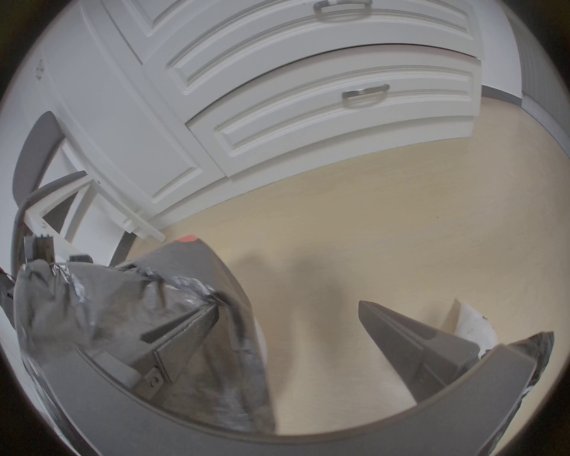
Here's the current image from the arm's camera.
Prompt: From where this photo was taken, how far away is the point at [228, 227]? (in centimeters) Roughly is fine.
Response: I'd say 42 centimeters.

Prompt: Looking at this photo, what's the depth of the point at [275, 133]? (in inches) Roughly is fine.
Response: Roughly 13 inches.

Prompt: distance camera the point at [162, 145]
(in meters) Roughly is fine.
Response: Maybe 0.32 meters.

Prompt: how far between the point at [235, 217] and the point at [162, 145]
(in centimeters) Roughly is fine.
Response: Close to 29 centimeters.

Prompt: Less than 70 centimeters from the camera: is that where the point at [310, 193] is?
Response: yes

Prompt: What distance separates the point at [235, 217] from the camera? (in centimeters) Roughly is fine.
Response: It's about 43 centimeters away.

